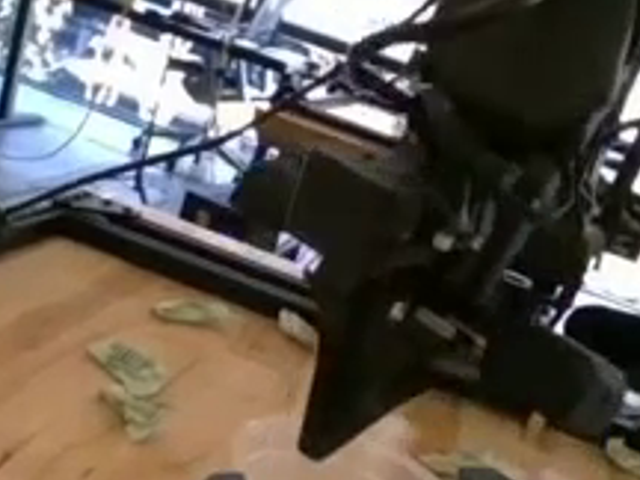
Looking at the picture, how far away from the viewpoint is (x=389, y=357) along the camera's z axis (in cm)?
39.1

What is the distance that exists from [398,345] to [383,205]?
75mm

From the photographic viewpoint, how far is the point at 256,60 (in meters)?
4.12

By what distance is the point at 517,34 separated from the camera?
1.039 feet

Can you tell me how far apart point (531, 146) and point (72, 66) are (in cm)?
430.1

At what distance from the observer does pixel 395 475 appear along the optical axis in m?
0.47

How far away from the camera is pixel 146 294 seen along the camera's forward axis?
0.73m

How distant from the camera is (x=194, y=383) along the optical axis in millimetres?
604

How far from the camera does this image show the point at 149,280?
0.77 meters

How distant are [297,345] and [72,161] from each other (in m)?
3.63

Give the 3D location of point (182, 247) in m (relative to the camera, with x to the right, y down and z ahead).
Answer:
(-0.121, 0.008, 0.838)

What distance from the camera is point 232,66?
4214 millimetres

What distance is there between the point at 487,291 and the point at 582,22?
109 mm

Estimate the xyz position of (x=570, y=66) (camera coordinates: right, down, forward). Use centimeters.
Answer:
(7.8, -5.3, 31.2)

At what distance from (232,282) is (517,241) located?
44.8cm

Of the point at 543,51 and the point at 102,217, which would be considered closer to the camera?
the point at 543,51

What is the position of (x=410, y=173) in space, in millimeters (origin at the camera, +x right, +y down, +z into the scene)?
(31, -23, 349)

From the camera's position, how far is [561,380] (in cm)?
34.1

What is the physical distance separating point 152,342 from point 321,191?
0.33 metres
